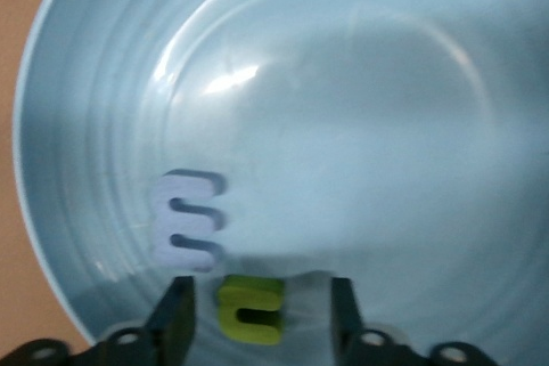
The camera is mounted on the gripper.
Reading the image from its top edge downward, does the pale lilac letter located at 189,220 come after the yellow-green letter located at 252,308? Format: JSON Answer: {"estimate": "no"}
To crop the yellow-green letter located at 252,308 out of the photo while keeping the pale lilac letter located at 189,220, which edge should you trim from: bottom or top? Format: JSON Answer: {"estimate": "bottom"}
